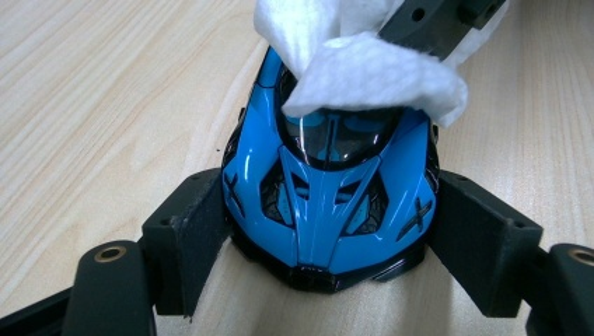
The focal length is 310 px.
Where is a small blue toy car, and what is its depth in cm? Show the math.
Location: (331, 171)
Opposite edges: (227, 144), (427, 229)
Size in pixels = sqrt((427 - 227)^2 + (229 - 144)^2) = 217 px
Physical size: about 6.0 cm
Distance = focal length * physical size / size in pixels = 310 * 6.0 / 217 = 8.6 cm
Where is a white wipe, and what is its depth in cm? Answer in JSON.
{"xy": [357, 73], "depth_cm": 6.5}
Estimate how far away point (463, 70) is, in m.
0.139
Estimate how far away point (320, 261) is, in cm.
7.7
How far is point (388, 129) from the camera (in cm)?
8.7
